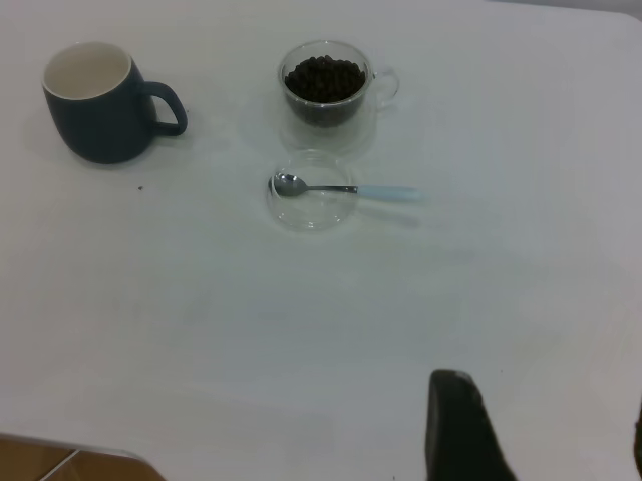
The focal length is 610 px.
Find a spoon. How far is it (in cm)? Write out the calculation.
Position in the image: (288, 185)
Edges: (271, 183), (418, 200)
Apparent size = √((418 - 271)² + (200 - 183)²) = 148 px
Real size ≈ 13.7 cm
Distance from the camera = focal length · real size / apparent size = 610 · 13.7 / 148 = 56.5 cm
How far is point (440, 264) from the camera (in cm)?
52.4
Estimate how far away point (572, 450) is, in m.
0.444
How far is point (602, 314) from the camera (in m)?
0.499
